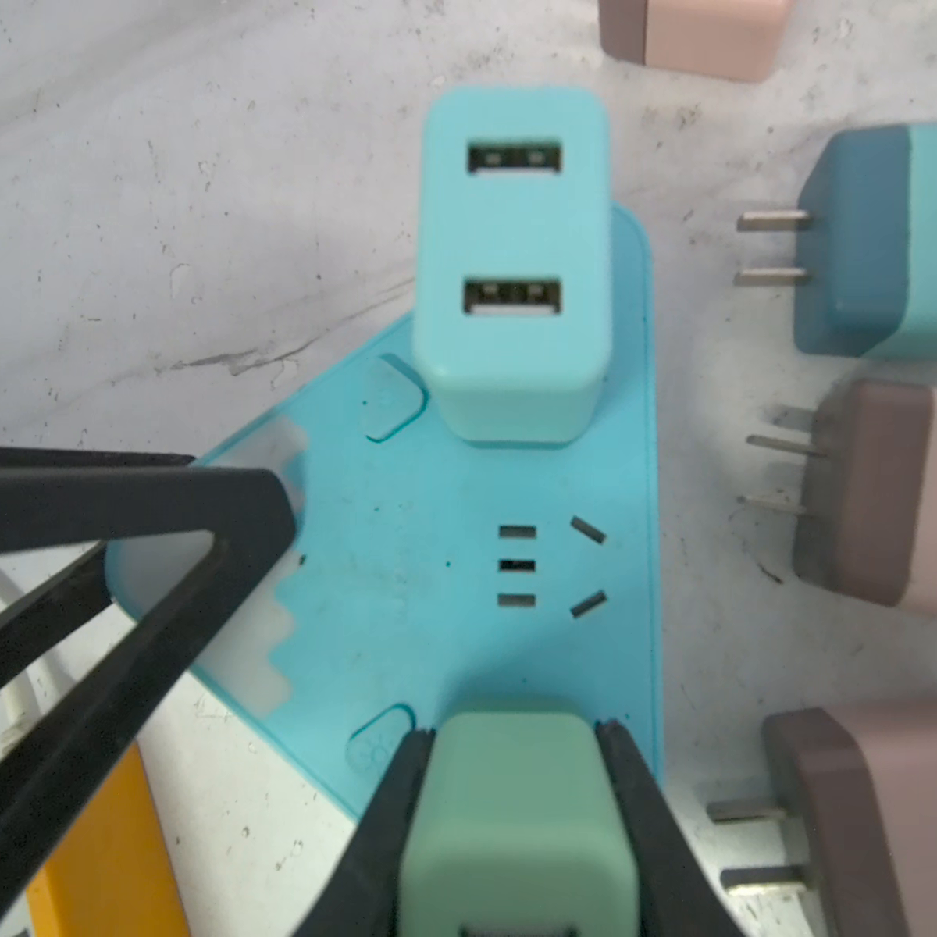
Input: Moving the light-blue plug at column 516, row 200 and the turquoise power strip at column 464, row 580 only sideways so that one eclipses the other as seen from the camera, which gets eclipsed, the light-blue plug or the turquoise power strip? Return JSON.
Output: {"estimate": "the turquoise power strip"}
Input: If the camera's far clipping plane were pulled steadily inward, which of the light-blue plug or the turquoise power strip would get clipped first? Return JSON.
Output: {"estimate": "the turquoise power strip"}
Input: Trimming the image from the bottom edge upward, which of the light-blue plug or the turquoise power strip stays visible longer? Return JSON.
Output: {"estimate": "the light-blue plug"}
